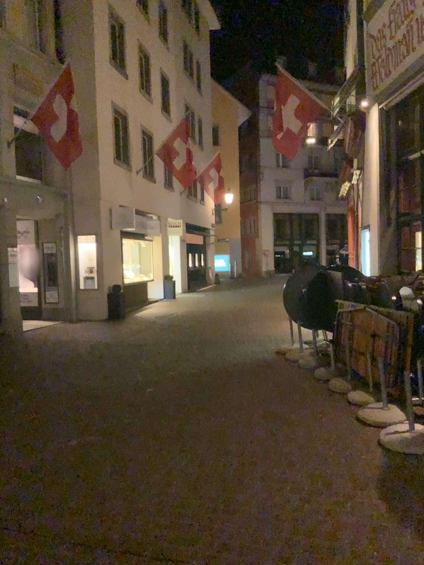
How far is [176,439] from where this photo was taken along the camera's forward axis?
4.01m

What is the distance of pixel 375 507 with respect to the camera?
8.85ft

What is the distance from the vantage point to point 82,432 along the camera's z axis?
437 cm

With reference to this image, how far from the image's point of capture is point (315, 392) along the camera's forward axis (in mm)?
4891

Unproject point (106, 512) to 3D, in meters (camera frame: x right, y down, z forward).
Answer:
(-0.66, 1.48, 2.96)

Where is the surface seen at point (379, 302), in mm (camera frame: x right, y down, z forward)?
(1694, 262, 4734)

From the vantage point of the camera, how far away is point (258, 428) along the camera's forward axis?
13.4ft

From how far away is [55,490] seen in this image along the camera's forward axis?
10.9 feet

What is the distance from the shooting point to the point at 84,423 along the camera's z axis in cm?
459

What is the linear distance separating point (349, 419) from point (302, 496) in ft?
4.46

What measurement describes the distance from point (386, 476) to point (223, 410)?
1.89 m

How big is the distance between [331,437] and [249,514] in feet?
4.02

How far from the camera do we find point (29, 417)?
493cm

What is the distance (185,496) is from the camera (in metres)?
3.04

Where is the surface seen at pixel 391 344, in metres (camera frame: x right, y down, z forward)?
(1.68, 0.64, 4.41)
